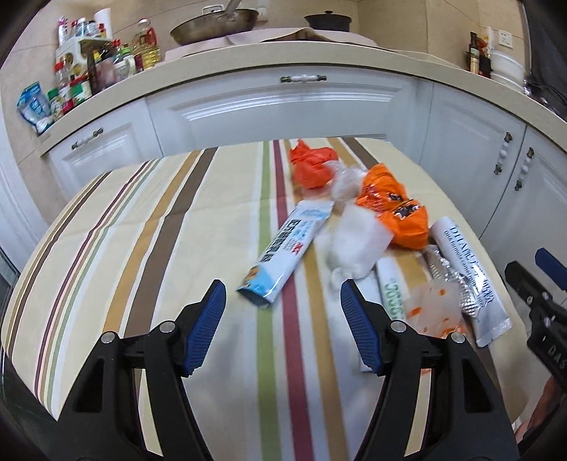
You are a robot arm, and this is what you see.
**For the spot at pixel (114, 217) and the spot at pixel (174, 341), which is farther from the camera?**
spot at pixel (114, 217)

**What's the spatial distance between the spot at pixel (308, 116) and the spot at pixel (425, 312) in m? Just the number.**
0.547

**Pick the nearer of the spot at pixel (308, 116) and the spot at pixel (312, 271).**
spot at pixel (312, 271)

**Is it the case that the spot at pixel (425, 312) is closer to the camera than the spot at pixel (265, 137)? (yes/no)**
Yes

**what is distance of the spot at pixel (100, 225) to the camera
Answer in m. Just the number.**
0.264

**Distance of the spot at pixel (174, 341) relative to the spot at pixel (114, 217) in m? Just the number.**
0.318

